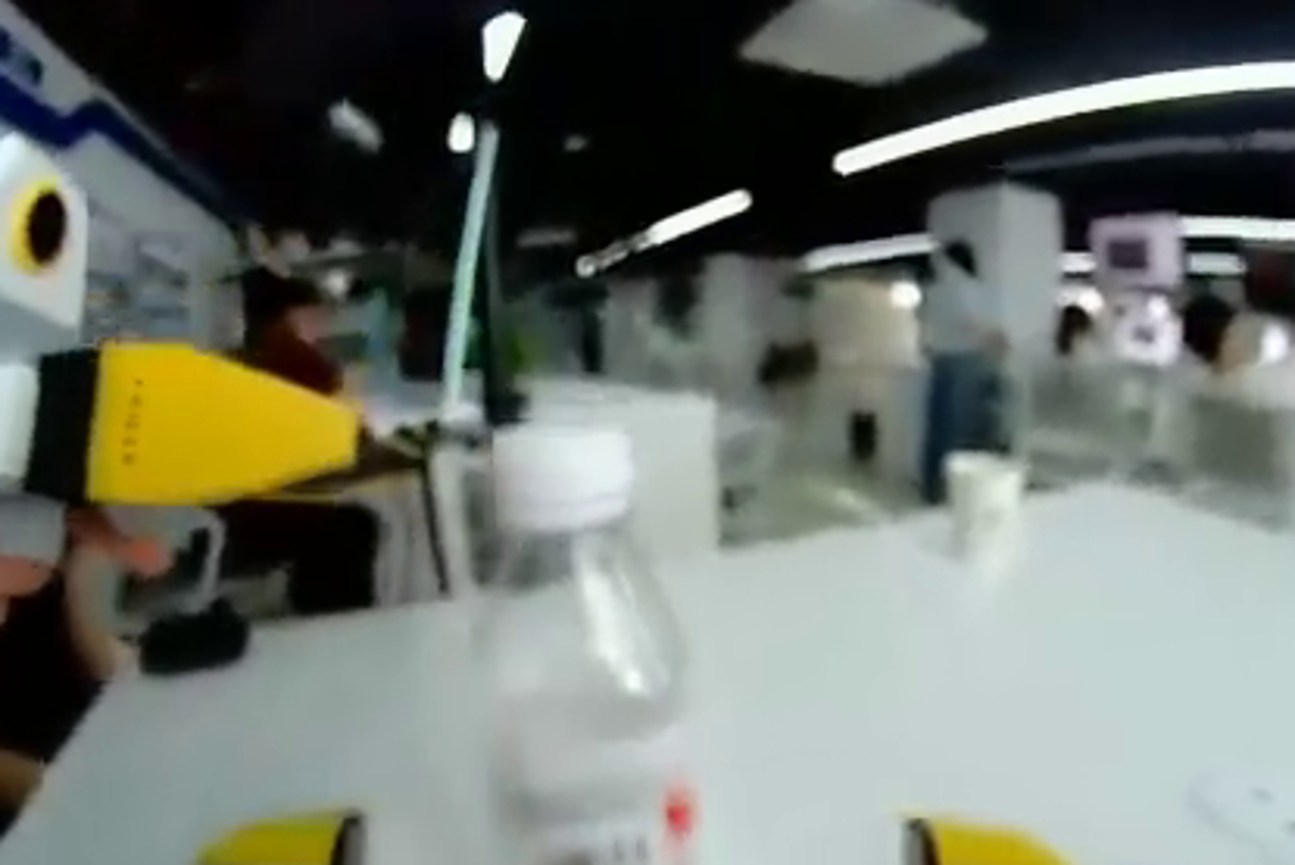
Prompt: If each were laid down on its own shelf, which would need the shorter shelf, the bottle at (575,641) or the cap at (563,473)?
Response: the cap

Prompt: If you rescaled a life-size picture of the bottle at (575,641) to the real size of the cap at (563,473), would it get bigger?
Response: no

